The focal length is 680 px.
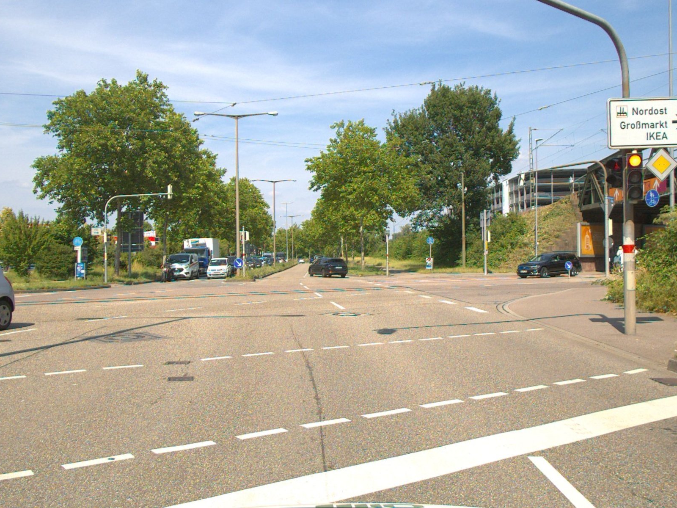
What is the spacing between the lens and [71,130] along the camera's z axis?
4508cm

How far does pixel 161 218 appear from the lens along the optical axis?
247ft

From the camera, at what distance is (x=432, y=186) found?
63773 mm

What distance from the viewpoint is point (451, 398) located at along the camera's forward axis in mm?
7227

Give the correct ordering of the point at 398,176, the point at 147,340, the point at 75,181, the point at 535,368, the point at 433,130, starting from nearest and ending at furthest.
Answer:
the point at 535,368, the point at 147,340, the point at 75,181, the point at 398,176, the point at 433,130

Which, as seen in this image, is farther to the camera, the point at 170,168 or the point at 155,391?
the point at 170,168

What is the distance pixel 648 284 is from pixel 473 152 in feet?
165

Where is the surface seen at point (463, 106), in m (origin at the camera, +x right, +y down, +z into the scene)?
(11.64, -13.06, 63.71)

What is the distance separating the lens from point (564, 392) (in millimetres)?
7448

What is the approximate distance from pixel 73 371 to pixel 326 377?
3238mm

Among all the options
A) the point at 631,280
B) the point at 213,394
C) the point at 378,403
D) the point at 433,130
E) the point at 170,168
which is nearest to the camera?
the point at 378,403

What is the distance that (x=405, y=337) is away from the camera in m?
12.1

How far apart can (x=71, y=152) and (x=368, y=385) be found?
42732 mm

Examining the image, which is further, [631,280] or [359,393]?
[631,280]

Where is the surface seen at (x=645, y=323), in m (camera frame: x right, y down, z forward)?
(6.28, 1.36, 14.05)

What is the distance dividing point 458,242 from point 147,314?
53.5m

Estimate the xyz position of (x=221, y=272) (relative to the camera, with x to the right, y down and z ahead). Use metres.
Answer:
(-8.67, 1.32, 50.61)

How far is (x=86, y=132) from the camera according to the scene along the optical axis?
44.7 metres

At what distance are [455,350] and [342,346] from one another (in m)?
1.79

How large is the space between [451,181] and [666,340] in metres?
52.8

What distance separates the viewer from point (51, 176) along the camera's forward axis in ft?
144

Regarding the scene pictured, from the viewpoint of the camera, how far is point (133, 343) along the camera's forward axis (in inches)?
451

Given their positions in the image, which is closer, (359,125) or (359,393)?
(359,393)
